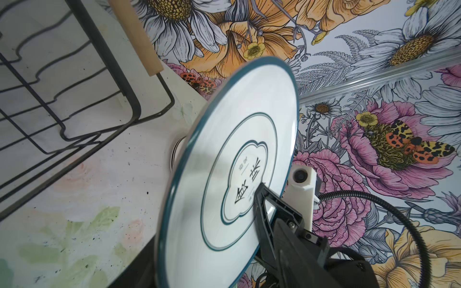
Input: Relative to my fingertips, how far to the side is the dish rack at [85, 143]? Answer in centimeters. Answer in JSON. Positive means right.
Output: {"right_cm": -23}
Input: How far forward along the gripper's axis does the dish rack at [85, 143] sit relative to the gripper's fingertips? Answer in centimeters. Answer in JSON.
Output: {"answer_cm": 18}
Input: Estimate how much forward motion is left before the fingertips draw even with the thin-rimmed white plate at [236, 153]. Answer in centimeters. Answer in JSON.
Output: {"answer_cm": 3}
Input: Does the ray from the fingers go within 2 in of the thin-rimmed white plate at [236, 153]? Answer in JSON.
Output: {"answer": true}
